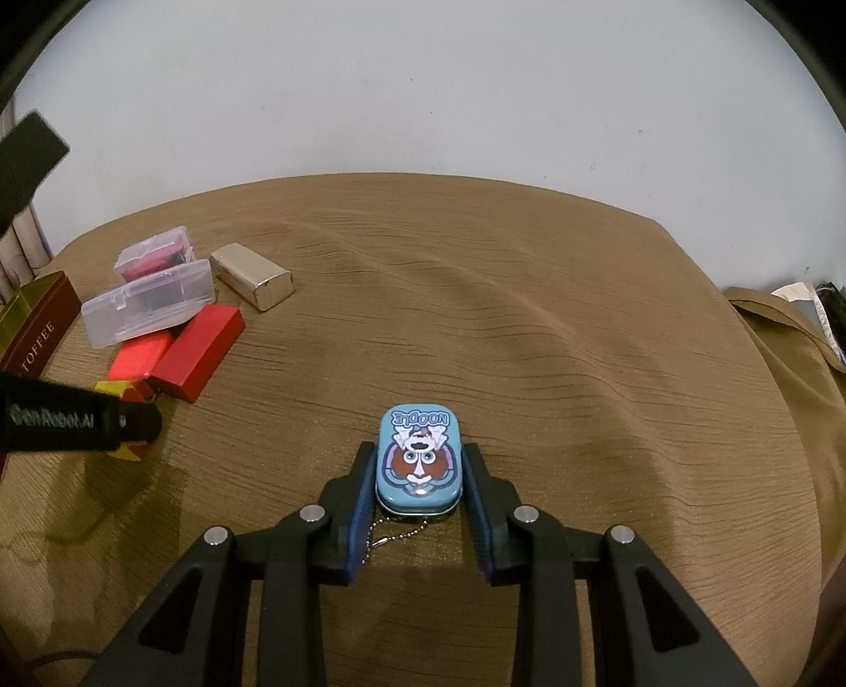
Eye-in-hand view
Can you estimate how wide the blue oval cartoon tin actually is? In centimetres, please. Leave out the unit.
3.0
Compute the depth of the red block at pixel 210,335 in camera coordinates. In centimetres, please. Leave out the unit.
16.2
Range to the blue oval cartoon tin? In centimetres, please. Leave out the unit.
10.9
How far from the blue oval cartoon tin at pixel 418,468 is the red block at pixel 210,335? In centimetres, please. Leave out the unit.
14.5
